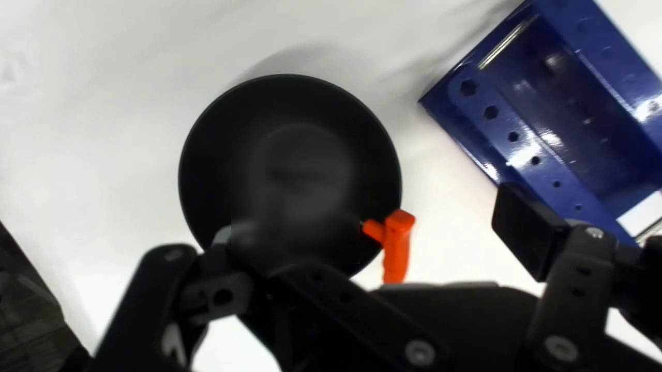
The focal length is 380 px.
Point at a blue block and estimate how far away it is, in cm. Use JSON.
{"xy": [558, 119], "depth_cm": 33.1}
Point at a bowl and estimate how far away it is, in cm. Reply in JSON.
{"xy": [294, 155], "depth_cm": 37.3}
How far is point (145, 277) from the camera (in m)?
0.09
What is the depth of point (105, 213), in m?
0.42
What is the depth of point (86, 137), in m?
0.40
